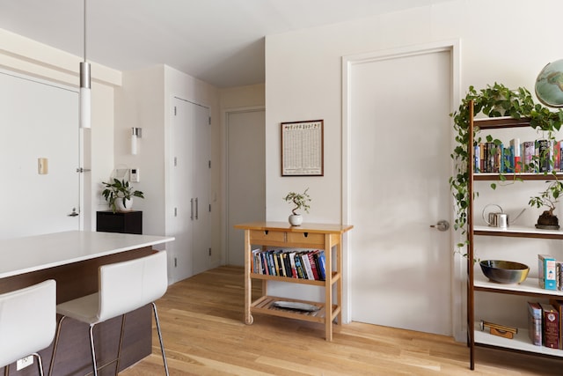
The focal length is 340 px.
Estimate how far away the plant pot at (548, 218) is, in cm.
228.7
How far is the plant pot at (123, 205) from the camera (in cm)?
401.6
